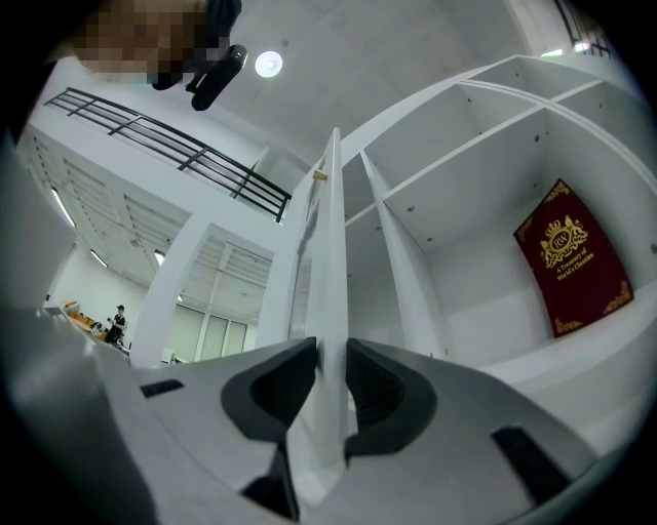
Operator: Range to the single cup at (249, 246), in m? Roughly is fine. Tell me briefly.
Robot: I can't find the single cup in this picture.
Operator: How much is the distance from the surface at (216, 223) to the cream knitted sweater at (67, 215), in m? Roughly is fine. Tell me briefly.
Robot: I can't find the cream knitted sweater in this picture.
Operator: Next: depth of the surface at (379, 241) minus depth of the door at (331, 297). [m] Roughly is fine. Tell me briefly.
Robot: The surface at (379, 241) sits 0.26 metres further back.
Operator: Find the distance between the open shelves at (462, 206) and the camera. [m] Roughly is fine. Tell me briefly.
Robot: The depth is 0.27 metres.
